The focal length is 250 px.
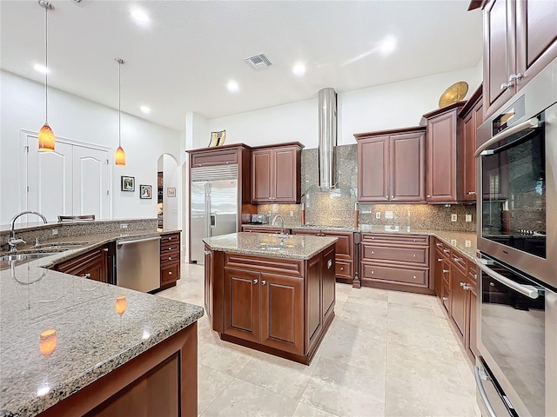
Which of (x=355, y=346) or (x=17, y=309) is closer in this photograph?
(x=17, y=309)

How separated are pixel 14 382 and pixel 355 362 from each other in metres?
2.13

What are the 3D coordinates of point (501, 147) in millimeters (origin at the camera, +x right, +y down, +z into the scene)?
(1100, -302, 1234)

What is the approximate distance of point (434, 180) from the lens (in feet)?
11.4

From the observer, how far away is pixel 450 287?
2609mm

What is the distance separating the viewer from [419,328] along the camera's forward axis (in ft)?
8.53

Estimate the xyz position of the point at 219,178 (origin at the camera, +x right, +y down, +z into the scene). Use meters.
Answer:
(-1.20, -0.61, 5.12)

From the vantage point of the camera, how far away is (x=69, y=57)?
363 centimetres

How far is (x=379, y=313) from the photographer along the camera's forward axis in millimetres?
2977

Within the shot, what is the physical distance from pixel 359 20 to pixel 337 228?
108 inches

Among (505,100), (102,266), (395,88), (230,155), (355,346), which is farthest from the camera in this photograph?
(230,155)

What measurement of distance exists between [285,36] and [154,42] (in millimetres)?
1724

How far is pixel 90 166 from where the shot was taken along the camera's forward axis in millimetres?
5180

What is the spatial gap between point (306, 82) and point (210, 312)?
384cm

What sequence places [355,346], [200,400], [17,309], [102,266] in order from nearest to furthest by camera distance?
[17,309] → [200,400] → [355,346] → [102,266]

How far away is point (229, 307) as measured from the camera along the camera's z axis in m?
2.25

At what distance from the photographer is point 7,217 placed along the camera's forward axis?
4043 mm

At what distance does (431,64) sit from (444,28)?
2.65 feet

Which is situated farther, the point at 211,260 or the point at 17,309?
the point at 211,260

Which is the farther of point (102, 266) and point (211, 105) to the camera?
point (211, 105)

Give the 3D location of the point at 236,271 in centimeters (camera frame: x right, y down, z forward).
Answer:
(-37, 55, 220)

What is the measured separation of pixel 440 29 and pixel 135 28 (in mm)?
3658

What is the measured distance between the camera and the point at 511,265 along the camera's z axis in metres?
1.15
